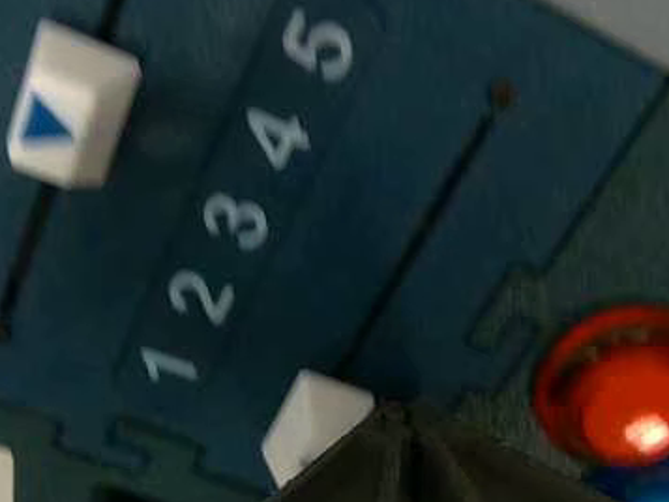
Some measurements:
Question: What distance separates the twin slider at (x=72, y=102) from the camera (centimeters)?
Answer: 10.4 cm

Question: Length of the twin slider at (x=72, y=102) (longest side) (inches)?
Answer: 0.8 in

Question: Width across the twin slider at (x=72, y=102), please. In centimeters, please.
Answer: 1.5 cm

